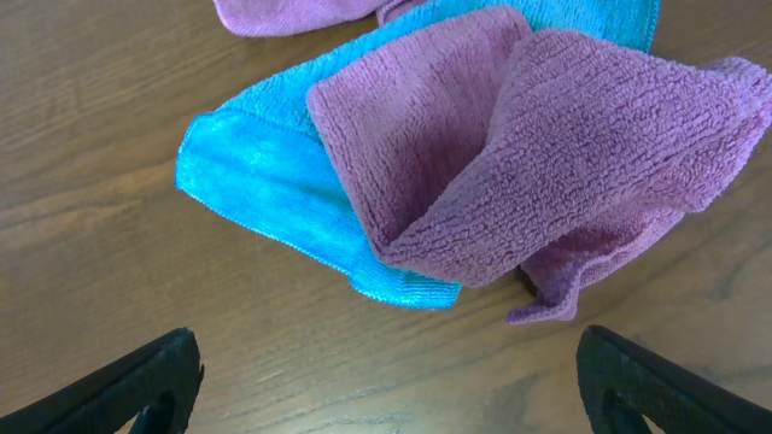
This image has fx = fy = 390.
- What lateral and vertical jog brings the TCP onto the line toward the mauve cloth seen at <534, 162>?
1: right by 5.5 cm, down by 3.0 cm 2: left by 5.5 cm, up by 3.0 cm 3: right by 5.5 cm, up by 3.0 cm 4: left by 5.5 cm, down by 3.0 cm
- 3
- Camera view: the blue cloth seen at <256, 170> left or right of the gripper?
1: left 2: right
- 1
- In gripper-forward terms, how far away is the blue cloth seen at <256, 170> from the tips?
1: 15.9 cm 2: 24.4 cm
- 1
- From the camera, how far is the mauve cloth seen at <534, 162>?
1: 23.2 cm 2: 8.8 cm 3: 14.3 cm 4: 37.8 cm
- 3
